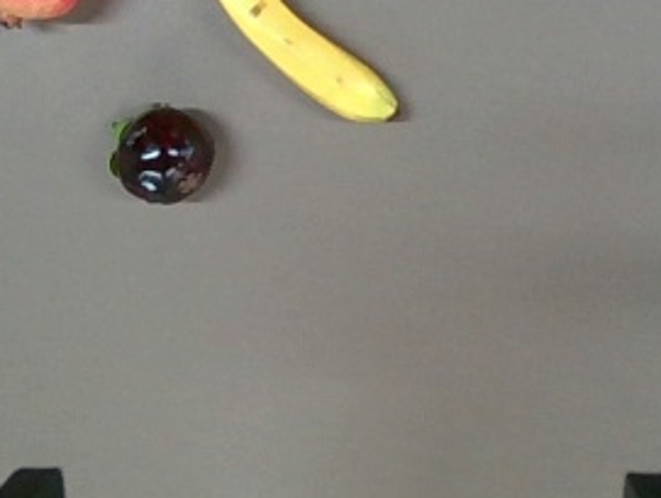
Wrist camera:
How far back from the lens is point [618, 411], in centimetres? Digits only.
65.2

How far back from the lens is point [459, 157], in centimetres? Digits only.
61.5

How far back from the lens is point [274, 352], in centimetres? Digits only.
66.6

How far back from the lens is point [567, 113], in centimetres? Digits only.
60.0

